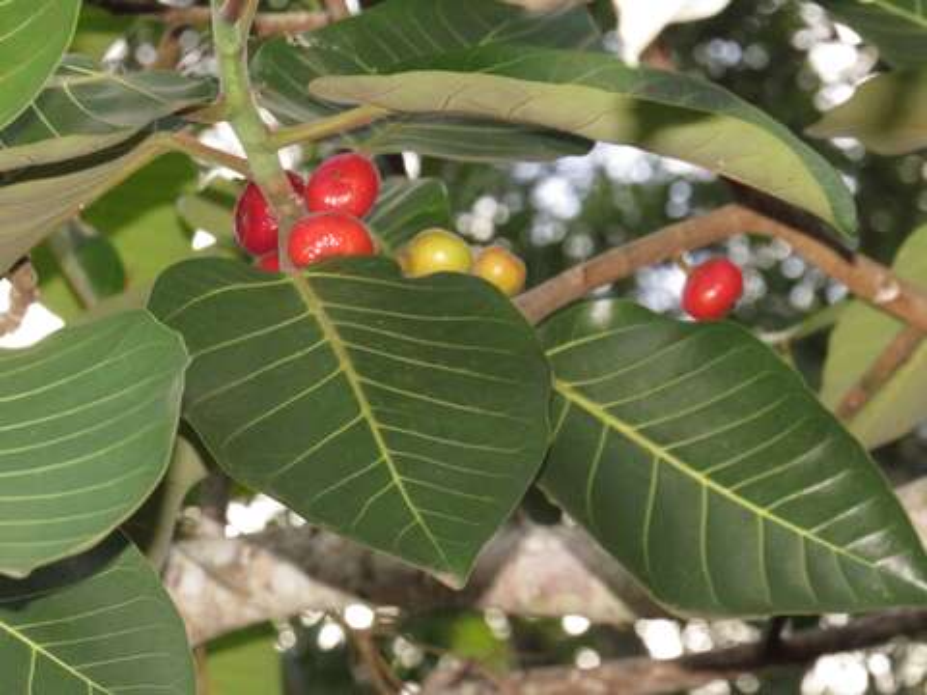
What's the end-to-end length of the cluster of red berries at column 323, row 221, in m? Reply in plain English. I'd put the cluster of red berries at column 323, row 221 at 0.038 m.
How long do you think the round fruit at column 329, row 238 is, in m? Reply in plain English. It's 0.019 m long.
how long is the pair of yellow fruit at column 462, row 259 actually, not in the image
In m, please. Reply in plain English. around 0.032 m
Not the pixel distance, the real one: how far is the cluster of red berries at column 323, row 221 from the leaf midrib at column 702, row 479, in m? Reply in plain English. My estimate is 0.121 m.
